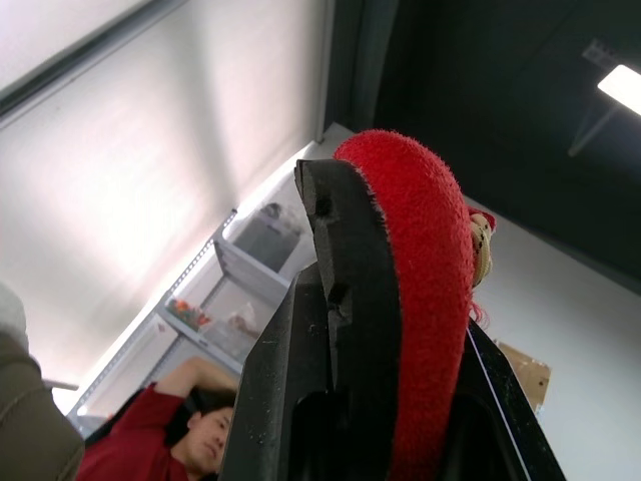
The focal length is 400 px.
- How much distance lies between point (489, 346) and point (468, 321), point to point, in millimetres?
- 9 millimetres
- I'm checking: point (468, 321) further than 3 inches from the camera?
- no
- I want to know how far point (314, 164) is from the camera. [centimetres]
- 7.2 centimetres
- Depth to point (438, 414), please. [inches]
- 2.3 inches
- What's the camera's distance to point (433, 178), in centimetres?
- 6.3 centimetres
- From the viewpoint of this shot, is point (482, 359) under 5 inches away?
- yes
